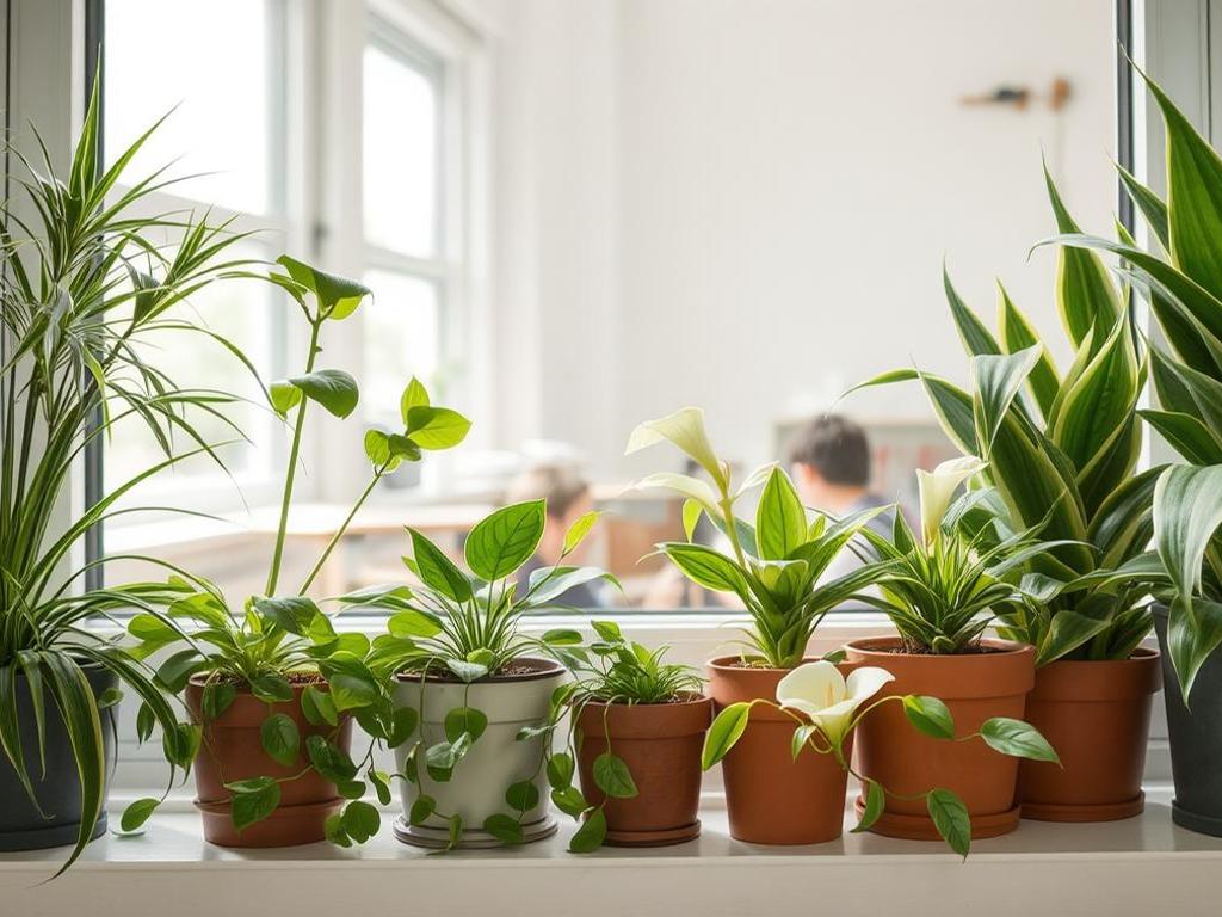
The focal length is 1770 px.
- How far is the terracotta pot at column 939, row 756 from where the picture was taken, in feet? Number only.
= 4.7
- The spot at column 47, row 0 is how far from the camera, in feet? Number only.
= 5.5
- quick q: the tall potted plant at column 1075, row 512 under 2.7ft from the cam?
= No
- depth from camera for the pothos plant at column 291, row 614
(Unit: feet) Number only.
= 4.5
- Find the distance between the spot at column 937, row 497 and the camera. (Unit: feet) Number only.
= 4.8
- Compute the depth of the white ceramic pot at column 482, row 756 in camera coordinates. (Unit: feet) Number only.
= 4.7
